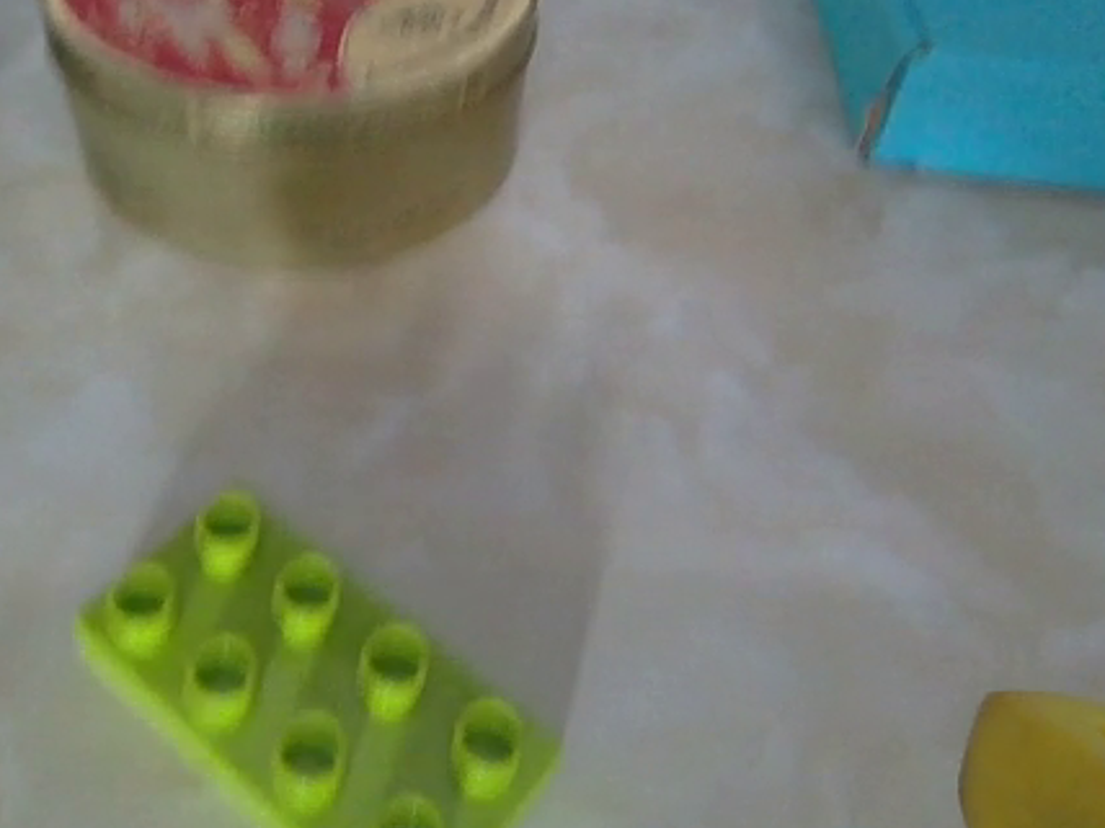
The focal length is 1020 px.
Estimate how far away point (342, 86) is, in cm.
17.7
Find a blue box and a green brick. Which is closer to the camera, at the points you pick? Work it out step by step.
Blue box: pixel (1054, 11), depth ≈ 22.6 cm
Green brick: pixel (383, 762), depth ≈ 12.9 cm
Comparison: 12.9 < 22.6
Closer to the camera: green brick
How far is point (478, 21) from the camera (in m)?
0.19
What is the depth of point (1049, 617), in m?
0.16
